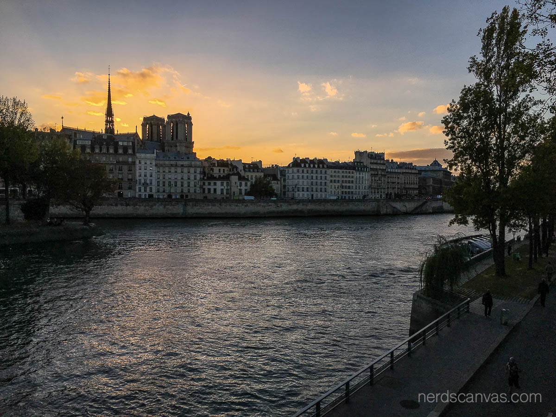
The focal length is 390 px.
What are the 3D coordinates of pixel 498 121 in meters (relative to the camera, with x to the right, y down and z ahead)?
(16.26, -6.40, 28.39)

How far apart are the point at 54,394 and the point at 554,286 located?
1195 inches

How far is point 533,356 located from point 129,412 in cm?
1589

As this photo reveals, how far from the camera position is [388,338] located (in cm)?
2119

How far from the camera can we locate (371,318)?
2430 centimetres

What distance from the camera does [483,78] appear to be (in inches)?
1125

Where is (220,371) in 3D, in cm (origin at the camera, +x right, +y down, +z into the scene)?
(-266, 757, 1792)

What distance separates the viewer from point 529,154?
28.2 m

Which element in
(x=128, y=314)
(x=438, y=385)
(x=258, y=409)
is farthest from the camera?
(x=128, y=314)

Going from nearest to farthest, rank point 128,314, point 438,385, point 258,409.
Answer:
point 438,385 → point 258,409 → point 128,314

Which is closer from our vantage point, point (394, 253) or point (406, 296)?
point (406, 296)

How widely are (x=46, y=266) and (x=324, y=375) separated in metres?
33.9

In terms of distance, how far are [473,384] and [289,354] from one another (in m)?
8.97

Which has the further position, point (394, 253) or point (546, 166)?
point (394, 253)

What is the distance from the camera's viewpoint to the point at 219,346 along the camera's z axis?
20.5 meters

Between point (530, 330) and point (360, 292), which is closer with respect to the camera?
point (530, 330)

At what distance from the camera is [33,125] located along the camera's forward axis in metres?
58.6

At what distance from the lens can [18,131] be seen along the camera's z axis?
53.6 metres

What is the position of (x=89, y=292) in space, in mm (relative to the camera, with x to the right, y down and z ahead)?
(-14751, 6586, 30188)

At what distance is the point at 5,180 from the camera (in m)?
56.1

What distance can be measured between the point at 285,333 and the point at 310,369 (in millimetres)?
4249

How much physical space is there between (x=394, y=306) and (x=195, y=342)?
540 inches

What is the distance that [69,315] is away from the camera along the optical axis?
25000 mm
